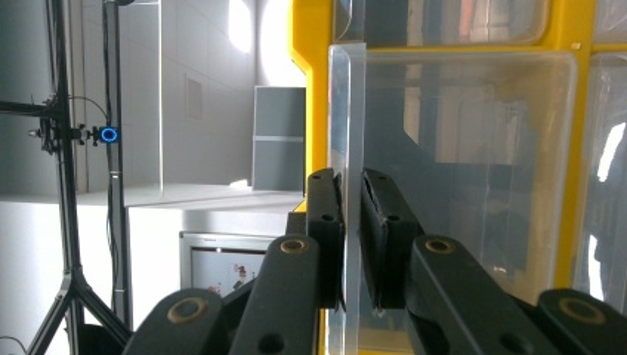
For the point at (51, 153) and the point at (565, 253), whose distance to the camera is larger? The point at (51, 153)
the depth at the point at (219, 49)? ~9.5 feet
How far away does the point at (197, 148) sit from the point where this was shot? ~8.5 feet
Compute the norm of the vector from the point at (388, 27) to the point at (98, 210). ~5.7 feet
